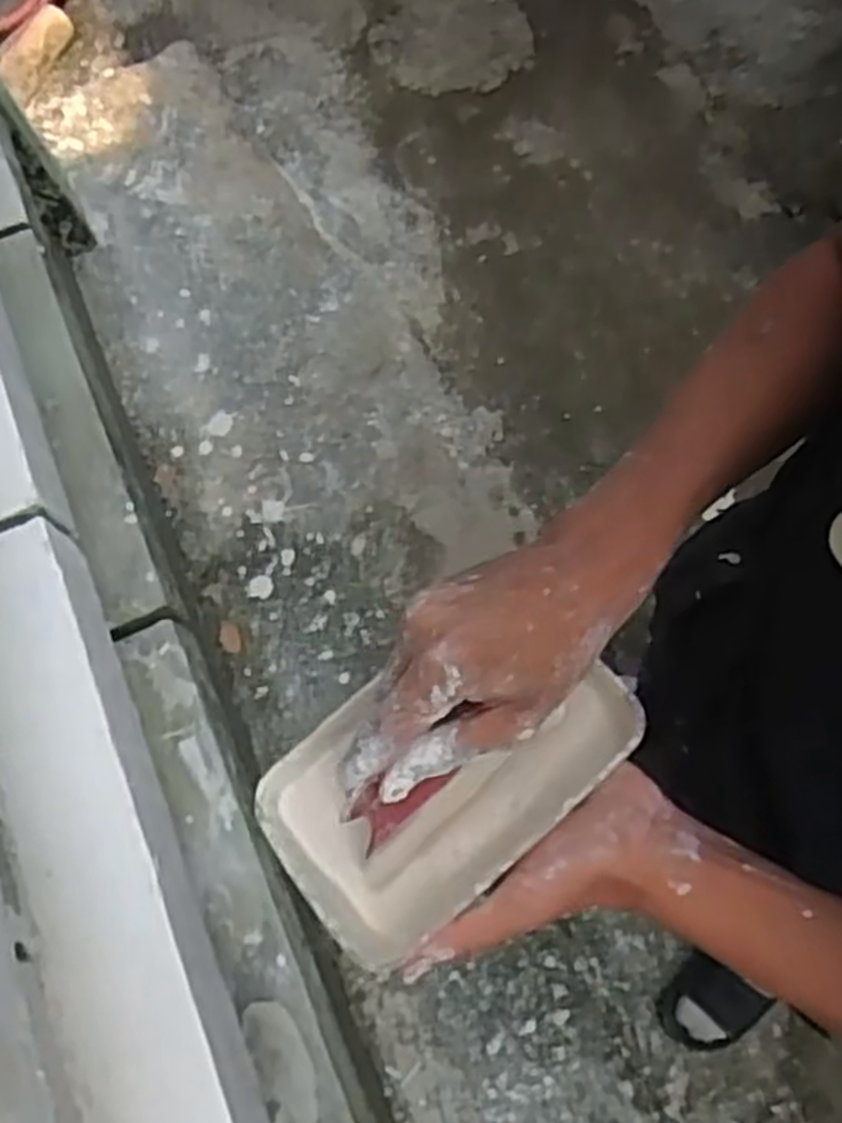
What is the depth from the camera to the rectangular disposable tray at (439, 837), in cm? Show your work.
Edge pixels: (320, 919), (603, 663)
Actual size parallel to the image plane: about 18.3 cm
Size in the image = sqrt((603 - 320)^2 + (919 - 663)^2) = 382 px
Focal length: about 940 px
Depth = focal length * actual size / size in the image = 940 * 18.3 / 382 = 45.0 cm
